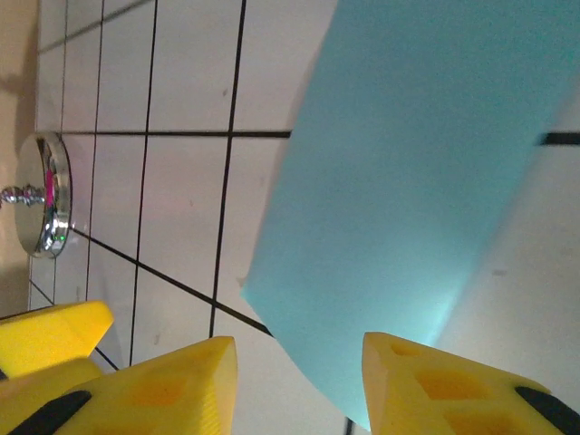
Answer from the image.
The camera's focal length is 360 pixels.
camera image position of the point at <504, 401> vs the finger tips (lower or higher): lower
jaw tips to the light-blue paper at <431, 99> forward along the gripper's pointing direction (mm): 68
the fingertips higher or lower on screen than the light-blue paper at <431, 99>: lower
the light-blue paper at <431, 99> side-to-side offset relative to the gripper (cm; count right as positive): 4.9
